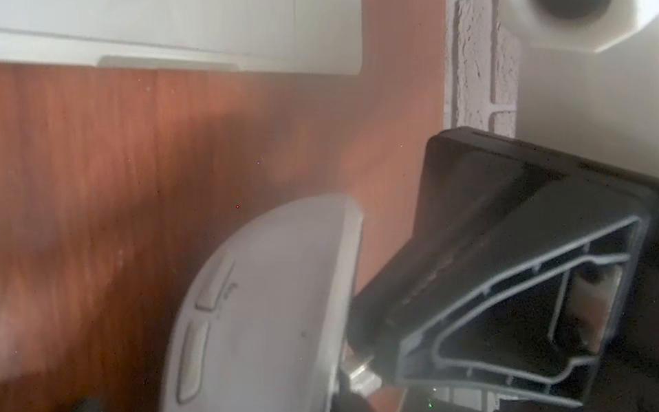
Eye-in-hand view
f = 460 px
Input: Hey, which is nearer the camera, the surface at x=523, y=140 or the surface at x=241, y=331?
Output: The surface at x=241, y=331
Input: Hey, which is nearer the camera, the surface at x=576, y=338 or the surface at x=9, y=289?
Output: The surface at x=9, y=289
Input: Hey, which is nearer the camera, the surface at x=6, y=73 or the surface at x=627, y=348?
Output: The surface at x=6, y=73
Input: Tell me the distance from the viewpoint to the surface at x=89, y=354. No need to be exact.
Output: 91 mm
